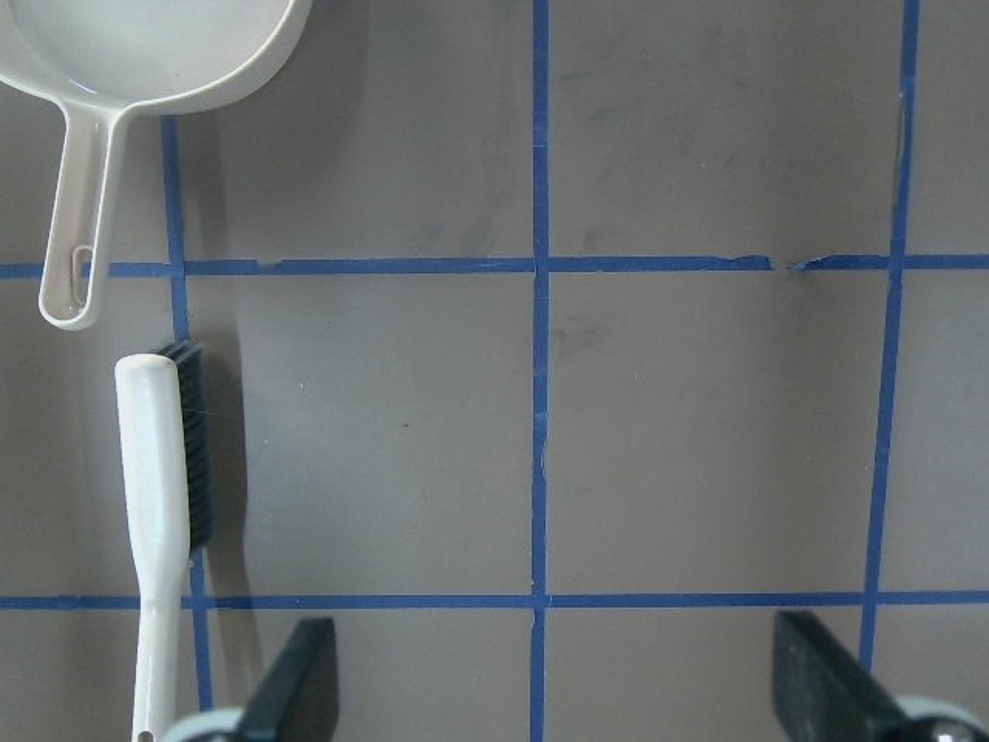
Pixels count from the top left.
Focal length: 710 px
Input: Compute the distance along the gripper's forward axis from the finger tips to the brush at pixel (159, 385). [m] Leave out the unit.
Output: 0.279
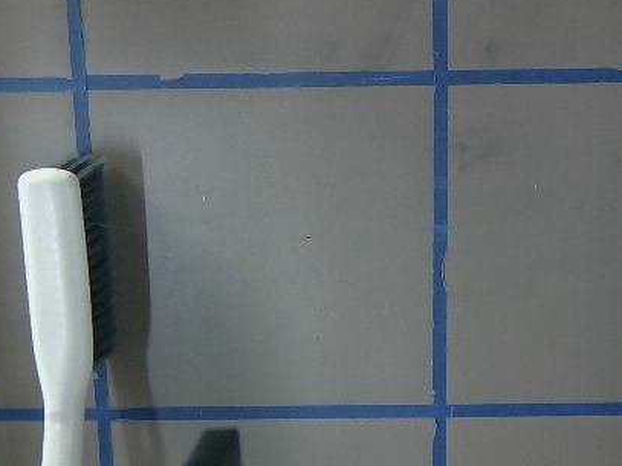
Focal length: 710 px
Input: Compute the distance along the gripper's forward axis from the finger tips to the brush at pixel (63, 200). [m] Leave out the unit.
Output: 0.276
